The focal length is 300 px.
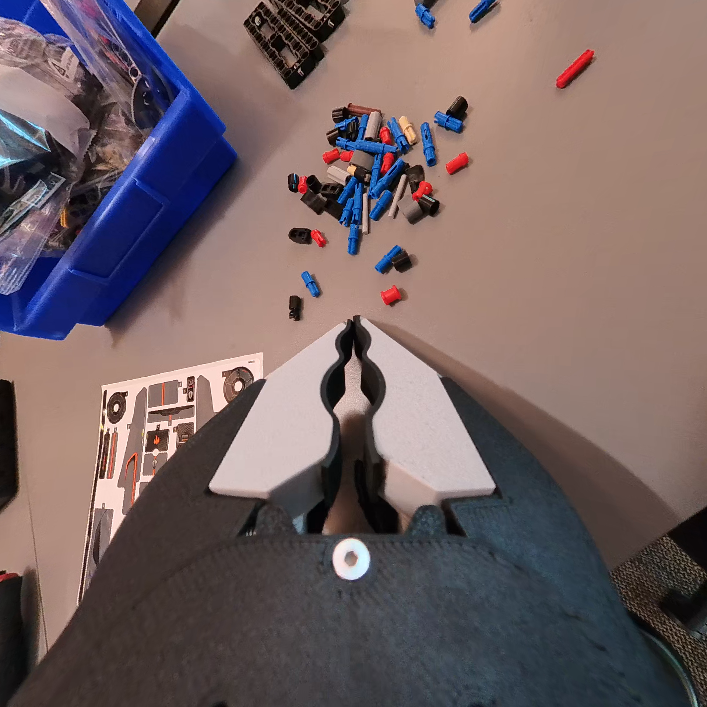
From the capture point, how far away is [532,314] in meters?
0.121

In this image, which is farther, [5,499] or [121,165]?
[5,499]

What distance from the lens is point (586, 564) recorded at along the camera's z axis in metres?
0.052

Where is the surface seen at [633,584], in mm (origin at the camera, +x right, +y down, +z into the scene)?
(664, 547, 702)

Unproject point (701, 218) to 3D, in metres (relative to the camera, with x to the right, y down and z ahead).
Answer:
(0.122, -0.047, 0.104)

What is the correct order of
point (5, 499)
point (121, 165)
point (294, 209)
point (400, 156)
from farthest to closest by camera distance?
point (5, 499), point (121, 165), point (294, 209), point (400, 156)

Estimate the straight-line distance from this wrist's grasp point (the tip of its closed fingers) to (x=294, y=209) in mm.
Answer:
95

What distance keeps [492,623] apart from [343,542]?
0.024 m

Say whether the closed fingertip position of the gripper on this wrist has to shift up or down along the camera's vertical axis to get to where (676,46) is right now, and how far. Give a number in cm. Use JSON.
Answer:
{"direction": "up", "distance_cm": 10.6}

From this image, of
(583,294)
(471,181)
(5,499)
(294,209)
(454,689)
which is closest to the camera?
(454,689)

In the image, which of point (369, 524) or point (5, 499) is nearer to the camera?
point (369, 524)

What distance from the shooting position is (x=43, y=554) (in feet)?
0.762

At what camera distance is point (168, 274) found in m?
0.235

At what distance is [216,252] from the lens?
21.5 centimetres

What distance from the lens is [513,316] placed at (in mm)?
124

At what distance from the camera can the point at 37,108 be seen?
0.616ft

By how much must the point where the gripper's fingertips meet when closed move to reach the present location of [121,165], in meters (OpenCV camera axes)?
(-0.177, -0.128, 0.074)

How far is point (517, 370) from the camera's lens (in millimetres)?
119

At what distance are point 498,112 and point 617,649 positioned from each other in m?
0.192

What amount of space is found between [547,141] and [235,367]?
0.647ft

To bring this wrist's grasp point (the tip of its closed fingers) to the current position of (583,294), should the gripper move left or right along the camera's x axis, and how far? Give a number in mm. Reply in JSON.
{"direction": "right", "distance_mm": 89}

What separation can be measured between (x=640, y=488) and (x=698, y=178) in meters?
0.112

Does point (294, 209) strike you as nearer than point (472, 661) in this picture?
No

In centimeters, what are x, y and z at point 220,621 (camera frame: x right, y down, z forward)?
(-1.9, 3.9, 4.3)

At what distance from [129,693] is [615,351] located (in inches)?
5.79

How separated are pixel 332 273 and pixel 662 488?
159 millimetres

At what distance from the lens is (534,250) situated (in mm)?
125
